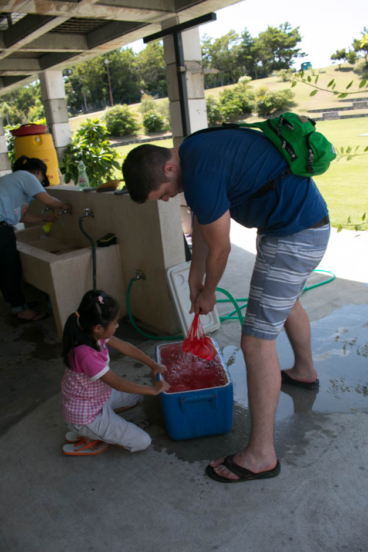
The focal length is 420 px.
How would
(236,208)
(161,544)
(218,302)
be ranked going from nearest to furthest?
(161,544) → (236,208) → (218,302)

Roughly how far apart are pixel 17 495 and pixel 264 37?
52567 mm

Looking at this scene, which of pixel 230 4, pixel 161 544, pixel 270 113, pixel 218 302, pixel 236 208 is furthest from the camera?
pixel 270 113

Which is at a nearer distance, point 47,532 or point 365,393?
point 47,532

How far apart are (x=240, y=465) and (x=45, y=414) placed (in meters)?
1.22

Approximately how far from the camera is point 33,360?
312 cm

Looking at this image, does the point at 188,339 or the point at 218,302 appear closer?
the point at 188,339

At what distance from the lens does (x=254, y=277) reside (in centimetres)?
189

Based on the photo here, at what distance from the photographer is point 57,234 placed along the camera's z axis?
464 cm

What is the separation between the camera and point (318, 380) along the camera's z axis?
8.06ft

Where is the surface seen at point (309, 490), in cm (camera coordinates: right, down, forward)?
(52, 88, 173)

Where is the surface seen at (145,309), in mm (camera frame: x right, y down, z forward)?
(-317, 275, 3494)

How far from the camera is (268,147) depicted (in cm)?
173

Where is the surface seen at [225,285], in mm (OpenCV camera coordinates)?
(416, 91, 4199)

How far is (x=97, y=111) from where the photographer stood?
5159 centimetres

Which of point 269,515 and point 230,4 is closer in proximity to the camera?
point 269,515

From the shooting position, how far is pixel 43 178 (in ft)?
13.6

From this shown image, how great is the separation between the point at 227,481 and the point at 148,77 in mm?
65376

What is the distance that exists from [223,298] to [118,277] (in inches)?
39.1

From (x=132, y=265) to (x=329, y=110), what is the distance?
16695mm

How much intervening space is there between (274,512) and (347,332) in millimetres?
1654

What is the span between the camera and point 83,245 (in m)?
4.21

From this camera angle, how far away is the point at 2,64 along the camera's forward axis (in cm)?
805
